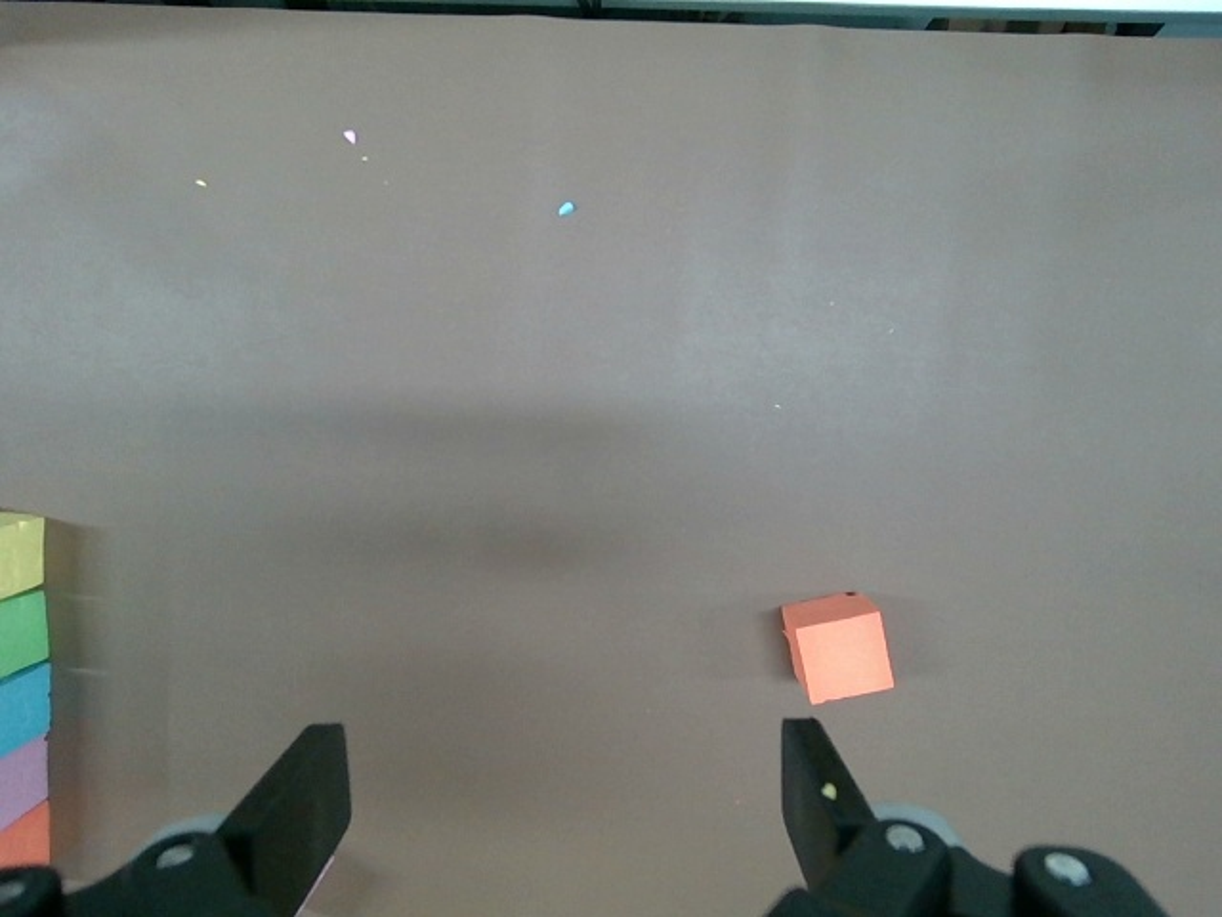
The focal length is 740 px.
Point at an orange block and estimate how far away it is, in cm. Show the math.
Location: (833, 631)
Edge pixels: (827, 596), (848, 695)
Apparent size = √((848 − 827)² + (695 − 596)²) = 101 px
True size ≈ 7.5 cm
Distance from the camera = focal length × true size ÷ apparent size = 740 × 7.5 ÷ 101 = 55.0 cm
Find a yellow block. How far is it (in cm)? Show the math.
Location: (20, 530)
Edge pixels: (21, 514), (21, 591)
Apparent size = 591 − 514 = 77 px
True size ≈ 6.3 cm
Distance from the camera = focal length × true size ÷ apparent size = 740 × 6.3 ÷ 77 = 60.5 cm
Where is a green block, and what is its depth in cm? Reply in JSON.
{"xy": [23, 612], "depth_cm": 60.2}
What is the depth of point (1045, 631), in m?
0.578
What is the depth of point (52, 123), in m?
0.578
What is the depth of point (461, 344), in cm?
58.0
